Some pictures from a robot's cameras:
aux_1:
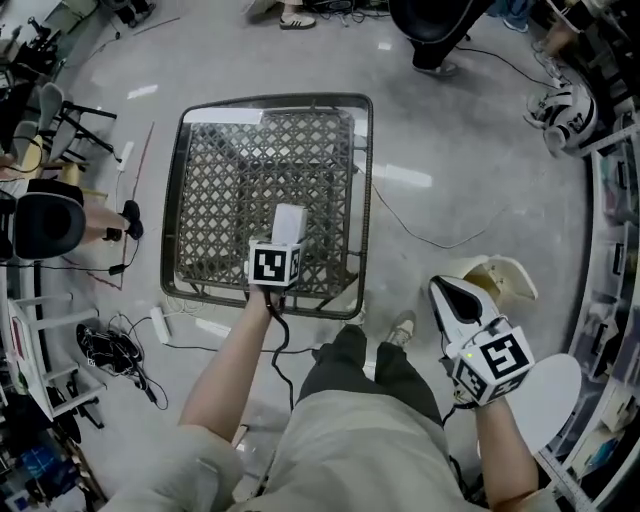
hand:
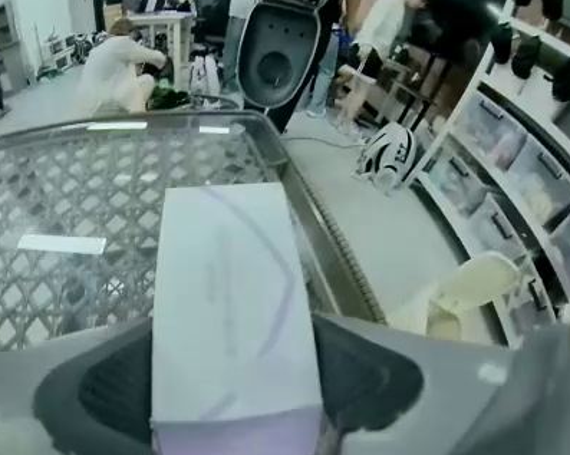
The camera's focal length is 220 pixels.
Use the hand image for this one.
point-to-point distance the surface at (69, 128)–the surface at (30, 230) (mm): 224
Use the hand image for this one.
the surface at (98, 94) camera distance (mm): 942
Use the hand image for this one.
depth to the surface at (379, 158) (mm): 1573
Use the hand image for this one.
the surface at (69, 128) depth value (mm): 244
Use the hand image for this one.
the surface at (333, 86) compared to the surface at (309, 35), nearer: surface at (309, 35)
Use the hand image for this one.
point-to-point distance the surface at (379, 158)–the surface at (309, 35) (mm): 1026
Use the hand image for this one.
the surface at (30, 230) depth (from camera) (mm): 154
